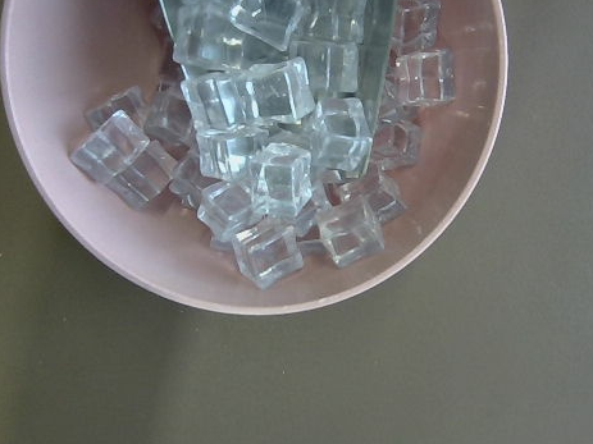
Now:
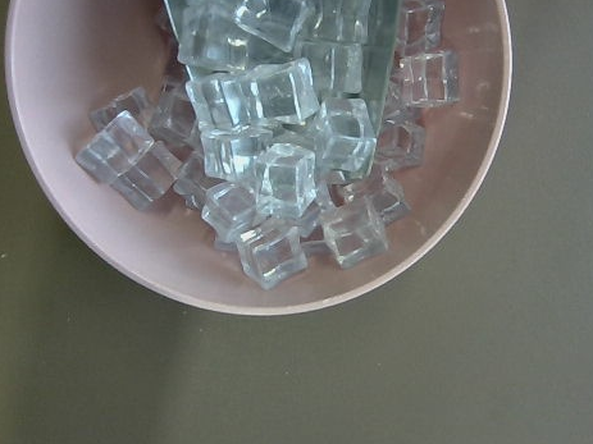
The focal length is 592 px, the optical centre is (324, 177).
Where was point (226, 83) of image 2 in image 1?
[221, 83]
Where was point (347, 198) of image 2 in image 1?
[343, 198]
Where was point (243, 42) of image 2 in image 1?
[239, 42]
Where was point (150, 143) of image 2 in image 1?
[145, 143]
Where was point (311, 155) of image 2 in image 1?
[307, 154]
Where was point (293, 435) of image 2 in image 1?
[290, 435]
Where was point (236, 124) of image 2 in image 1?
[231, 124]
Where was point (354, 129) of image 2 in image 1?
[350, 129]
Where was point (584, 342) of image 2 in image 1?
[581, 341]
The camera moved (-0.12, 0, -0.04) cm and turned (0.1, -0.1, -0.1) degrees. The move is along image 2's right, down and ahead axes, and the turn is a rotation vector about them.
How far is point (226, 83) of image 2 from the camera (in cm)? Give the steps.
Match in image 1: (221, 83)
Lens distortion: small
With the camera's turn undone = (221, 83) rotated by (-0.1, 0.1, 0.1) degrees = (222, 84)
Parallax in x = 222 - 226 = -4 px, too small to triangulate
Depth by eye: about 24.8 cm
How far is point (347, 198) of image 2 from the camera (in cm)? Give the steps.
Match in image 1: (343, 198)
Lens distortion: small
With the camera's turn undone = (343, 198) rotated by (-0.1, 0.1, 0.1) degrees = (344, 199)
Parallax in x = 344 - 347 = -3 px, too small to triangulate
Depth by eye: about 27.6 cm
